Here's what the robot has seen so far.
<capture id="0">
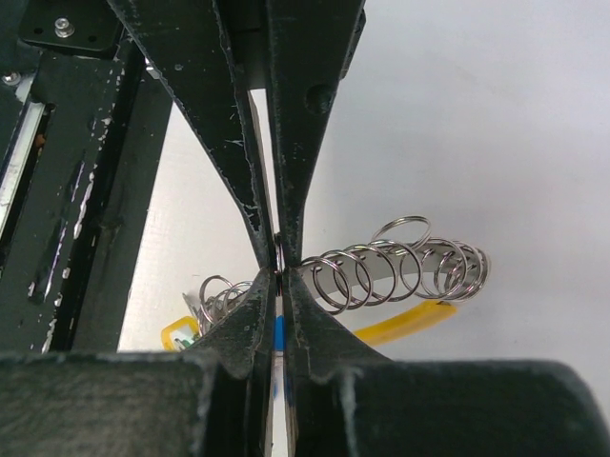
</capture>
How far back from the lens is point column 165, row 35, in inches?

around 3.5 inches

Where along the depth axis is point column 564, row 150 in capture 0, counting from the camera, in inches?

around 13.1 inches

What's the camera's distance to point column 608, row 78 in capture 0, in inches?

around 14.2 inches

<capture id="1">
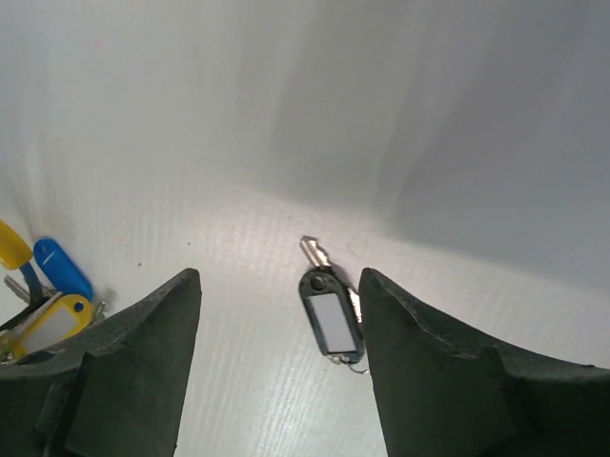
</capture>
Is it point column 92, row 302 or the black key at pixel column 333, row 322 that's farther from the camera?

point column 92, row 302

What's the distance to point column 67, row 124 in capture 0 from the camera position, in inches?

around 11.1 inches

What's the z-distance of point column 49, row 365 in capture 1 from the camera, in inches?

around 2.5 inches

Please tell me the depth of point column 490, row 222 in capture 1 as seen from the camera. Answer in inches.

around 6.0 inches

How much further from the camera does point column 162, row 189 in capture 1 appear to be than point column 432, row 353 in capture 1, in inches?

around 4.5 inches

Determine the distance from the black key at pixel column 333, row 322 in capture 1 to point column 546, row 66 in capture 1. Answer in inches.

around 5.0 inches

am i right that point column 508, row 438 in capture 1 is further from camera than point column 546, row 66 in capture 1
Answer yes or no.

no

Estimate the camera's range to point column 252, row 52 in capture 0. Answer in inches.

around 4.0 inches

